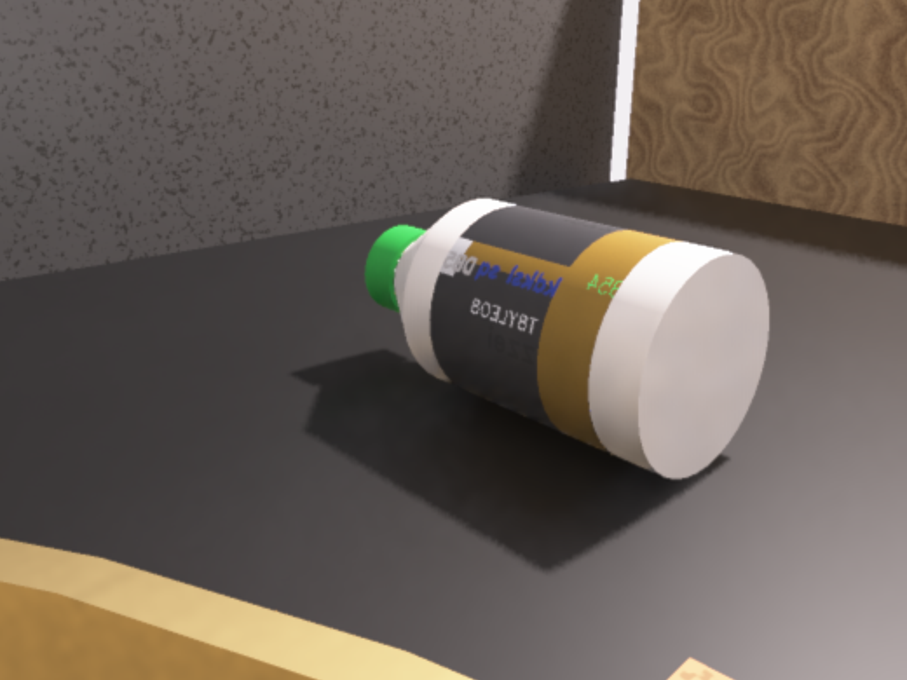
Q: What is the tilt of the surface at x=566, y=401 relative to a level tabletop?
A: 72 deg
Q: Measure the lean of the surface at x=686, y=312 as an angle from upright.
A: 0 deg
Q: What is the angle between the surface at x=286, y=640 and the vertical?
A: 90 deg
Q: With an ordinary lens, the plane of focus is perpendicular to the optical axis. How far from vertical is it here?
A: 20 deg
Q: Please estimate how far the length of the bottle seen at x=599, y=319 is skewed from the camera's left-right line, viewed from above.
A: 47 deg
